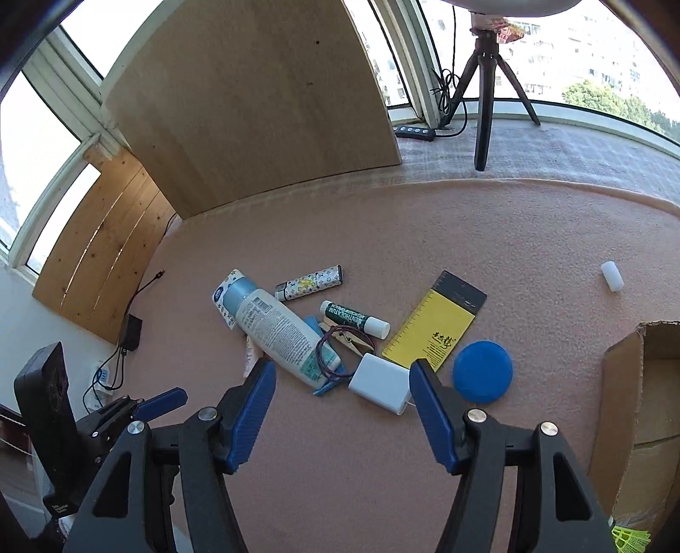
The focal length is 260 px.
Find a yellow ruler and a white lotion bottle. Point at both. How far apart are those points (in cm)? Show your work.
Yellow ruler: at (449, 306), depth ≈ 21.7 cm
White lotion bottle: at (284, 337), depth ≈ 23.2 cm
Gap across the image ≈ 14.9 cm
Depth gap = 23.2 − 21.7 = 1.5 cm
Straight-line distance = √(gap across the image² + depth gap²) = √(14.9² + 1.5²) = 15.0 cm
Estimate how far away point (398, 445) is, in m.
0.182
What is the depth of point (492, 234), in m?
0.228
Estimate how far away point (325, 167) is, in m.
0.367
